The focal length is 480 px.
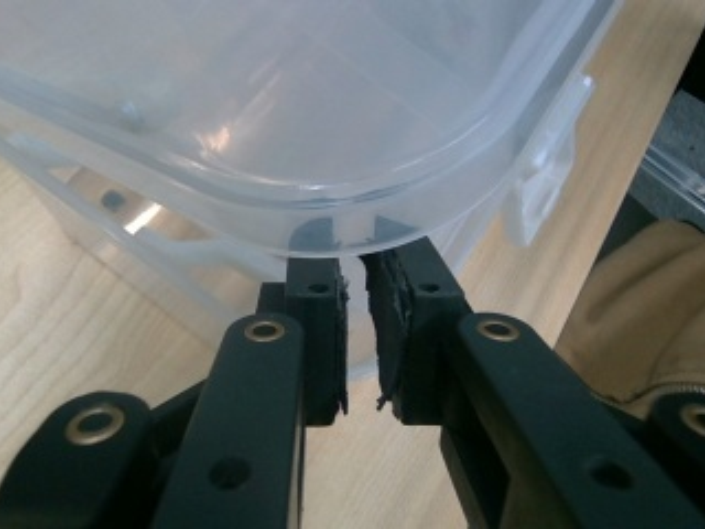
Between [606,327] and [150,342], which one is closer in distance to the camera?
[150,342]

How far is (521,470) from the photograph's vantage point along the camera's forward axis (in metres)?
0.057

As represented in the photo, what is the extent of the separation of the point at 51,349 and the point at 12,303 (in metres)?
0.031

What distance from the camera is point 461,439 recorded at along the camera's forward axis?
0.078 meters

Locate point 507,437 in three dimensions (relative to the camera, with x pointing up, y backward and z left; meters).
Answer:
(-0.021, -0.060, -0.019)

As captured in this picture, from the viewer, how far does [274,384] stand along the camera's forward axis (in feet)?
0.210

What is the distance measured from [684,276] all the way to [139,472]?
1.261 feet

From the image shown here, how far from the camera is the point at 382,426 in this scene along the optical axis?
0.814 ft

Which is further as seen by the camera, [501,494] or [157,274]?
[157,274]

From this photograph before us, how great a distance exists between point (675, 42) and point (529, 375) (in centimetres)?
47.0

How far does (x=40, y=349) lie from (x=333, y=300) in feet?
0.662

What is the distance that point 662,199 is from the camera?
119.9 centimetres

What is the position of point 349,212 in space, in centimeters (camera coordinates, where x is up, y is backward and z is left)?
(1.1, -10.0, 0.1)

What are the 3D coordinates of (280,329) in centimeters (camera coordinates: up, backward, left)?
(-1.0, -7.7, 1.2)

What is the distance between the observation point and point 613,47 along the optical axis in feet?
1.296

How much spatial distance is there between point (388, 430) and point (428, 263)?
0.176 m

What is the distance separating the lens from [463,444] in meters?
0.078

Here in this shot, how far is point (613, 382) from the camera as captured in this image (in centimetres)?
30.6

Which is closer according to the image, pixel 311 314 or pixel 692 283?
pixel 311 314

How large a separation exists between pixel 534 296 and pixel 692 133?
52.08 inches

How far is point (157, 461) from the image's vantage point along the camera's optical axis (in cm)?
6.1

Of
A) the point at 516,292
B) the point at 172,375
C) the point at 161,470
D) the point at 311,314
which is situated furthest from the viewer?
the point at 516,292

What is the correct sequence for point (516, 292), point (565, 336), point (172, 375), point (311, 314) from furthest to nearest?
point (565, 336), point (516, 292), point (172, 375), point (311, 314)
